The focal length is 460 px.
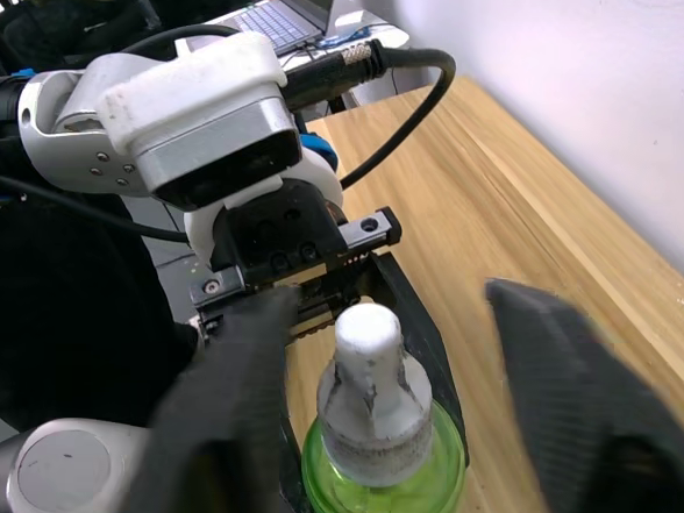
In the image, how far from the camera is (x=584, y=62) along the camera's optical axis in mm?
359

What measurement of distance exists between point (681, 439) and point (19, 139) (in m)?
0.252

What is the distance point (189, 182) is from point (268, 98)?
2.6 centimetres

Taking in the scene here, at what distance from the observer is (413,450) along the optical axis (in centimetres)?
10.1

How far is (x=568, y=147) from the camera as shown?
0.418 m

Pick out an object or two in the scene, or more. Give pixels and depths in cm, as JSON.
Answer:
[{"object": "white cap", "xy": [365, 406], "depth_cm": 9.5}]

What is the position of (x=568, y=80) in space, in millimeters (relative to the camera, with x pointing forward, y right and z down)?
(389, 200, -155)

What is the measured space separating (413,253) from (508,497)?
0.635 feet

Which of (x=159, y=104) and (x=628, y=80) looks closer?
(x=159, y=104)

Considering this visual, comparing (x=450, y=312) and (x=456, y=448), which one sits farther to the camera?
(x=450, y=312)

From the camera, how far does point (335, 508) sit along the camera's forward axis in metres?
0.108

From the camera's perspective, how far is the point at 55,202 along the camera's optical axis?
0.221 meters

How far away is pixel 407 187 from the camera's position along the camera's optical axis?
17.25 inches

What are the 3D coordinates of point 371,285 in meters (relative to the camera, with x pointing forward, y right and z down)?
(0.168, 0.011, 0.011)

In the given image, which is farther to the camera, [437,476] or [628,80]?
[628,80]

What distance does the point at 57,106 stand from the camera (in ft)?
0.697

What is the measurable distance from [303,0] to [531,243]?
0.715 m

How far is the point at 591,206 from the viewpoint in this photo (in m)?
0.364
